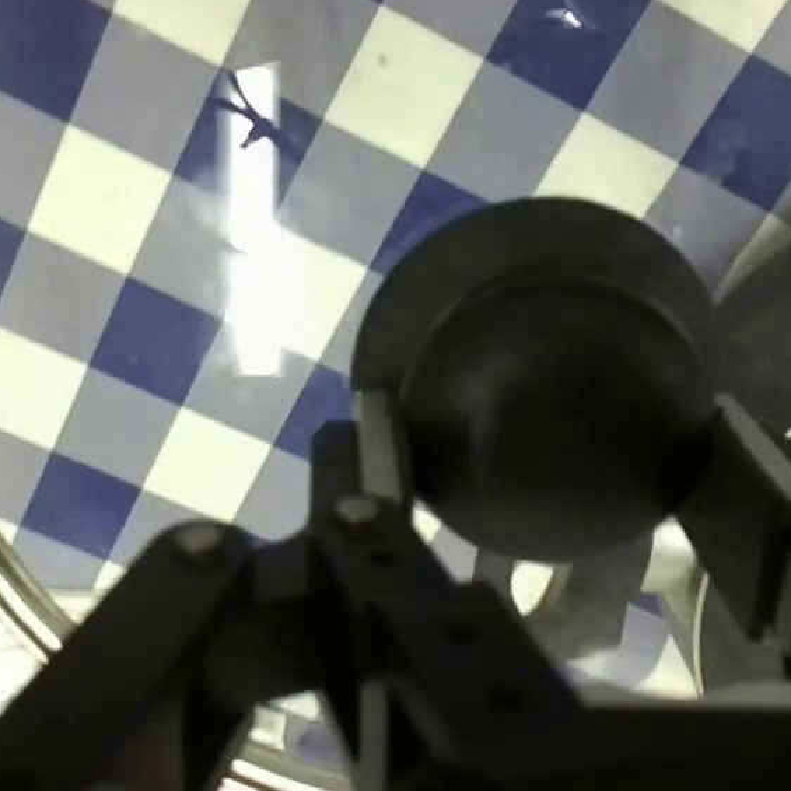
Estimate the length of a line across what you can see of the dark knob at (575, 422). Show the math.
Physical span: about 5.6 cm
Edge pixels: (464, 215), (635, 535)
Span in the image = sqrt((635 - 464)^2 + (535 - 215)^2) = 363 px
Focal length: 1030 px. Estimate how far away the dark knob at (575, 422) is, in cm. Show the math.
Distance from the camera = focal length * physical span / span in the image = 1030 * 5.6 / 363 = 15.9 cm
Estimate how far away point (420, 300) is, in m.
0.164
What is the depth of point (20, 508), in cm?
44.3
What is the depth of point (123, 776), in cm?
8.7
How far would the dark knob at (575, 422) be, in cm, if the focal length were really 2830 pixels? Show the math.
Distance from the camera = focal length * physical span / span in the image = 2830 * 5.6 / 363 = 43.7 cm
